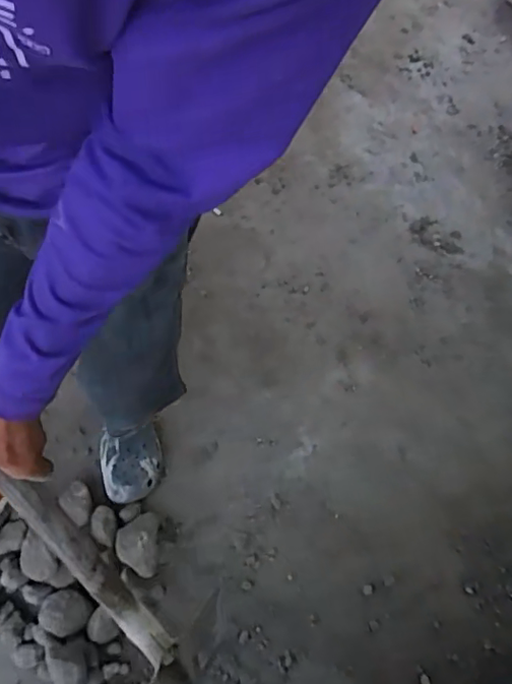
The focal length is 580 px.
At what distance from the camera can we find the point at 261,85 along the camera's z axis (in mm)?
262

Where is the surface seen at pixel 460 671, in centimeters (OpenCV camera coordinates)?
(35.7, 58.2, 107.5)

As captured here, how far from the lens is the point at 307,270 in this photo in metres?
1.48

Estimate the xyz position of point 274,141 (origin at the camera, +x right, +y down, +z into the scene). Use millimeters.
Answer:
(9, -106, 311)

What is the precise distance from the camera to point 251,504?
115.9 centimetres

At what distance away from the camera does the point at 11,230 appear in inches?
20.67

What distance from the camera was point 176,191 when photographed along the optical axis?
13.62 inches

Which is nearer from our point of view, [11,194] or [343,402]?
[11,194]

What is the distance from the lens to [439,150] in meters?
1.79

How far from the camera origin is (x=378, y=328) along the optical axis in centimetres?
141.7

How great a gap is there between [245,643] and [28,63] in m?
1.01

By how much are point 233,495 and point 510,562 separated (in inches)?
21.61

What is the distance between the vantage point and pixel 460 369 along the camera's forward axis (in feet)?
4.58

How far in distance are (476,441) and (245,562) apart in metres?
0.56

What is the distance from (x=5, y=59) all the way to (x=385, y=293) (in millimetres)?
1274

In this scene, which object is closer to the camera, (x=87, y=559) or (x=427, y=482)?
(x=87, y=559)

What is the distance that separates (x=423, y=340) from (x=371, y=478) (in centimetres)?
38.1

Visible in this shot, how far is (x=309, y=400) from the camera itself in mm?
1280

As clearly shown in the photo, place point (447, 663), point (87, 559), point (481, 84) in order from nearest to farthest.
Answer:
point (87, 559) → point (447, 663) → point (481, 84)

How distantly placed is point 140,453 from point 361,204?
0.94 m

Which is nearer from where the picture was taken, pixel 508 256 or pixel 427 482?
pixel 427 482

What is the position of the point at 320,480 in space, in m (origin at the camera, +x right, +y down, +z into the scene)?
(0.125, 0.277, 1.187)

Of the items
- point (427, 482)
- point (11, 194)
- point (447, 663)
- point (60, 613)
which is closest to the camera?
point (11, 194)
